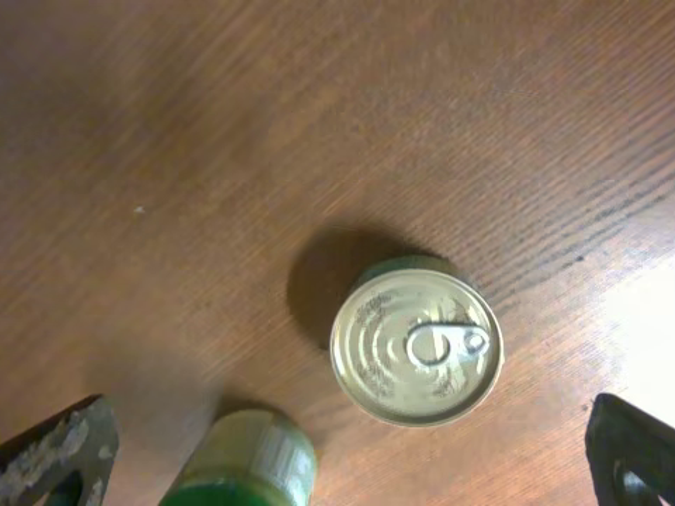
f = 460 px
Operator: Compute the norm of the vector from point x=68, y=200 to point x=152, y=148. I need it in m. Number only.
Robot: 0.056
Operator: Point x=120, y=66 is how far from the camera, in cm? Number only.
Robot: 22.2
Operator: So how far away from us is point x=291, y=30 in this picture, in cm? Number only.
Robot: 20.8
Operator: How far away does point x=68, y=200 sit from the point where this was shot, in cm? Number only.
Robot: 24.2
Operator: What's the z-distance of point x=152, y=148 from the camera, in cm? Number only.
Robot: 23.0
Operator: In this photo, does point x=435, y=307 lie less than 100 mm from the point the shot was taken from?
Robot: Nope.
